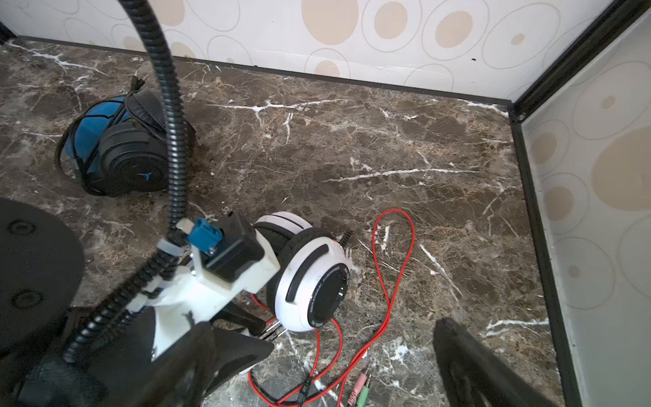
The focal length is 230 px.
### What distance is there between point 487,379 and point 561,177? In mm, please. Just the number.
510

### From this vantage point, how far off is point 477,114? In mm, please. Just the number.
453

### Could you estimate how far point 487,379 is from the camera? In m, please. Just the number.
0.07

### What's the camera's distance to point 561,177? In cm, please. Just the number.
40

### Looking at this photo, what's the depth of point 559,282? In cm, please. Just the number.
38

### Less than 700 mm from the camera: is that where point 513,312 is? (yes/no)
yes

